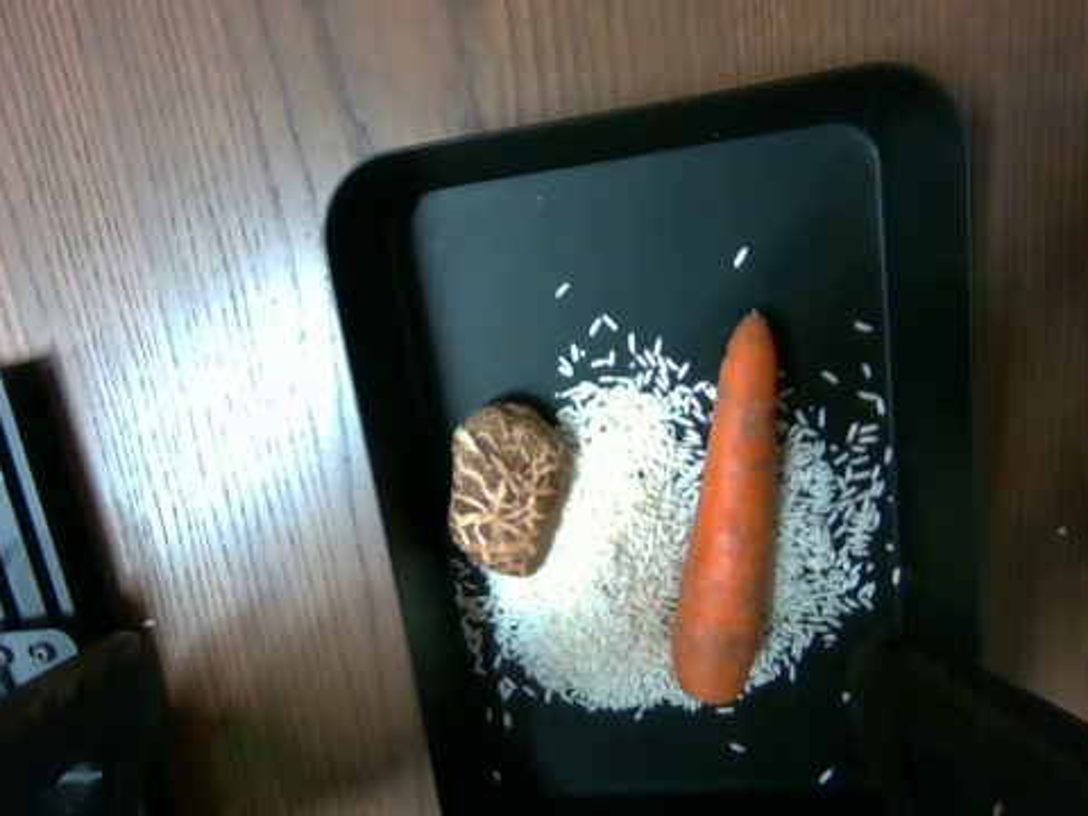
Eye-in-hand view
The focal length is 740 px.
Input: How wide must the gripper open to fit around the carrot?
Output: approximately 2.4 centimeters
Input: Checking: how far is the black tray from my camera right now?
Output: approximately 23.9 centimeters
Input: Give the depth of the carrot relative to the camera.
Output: approximately 25.0 centimeters
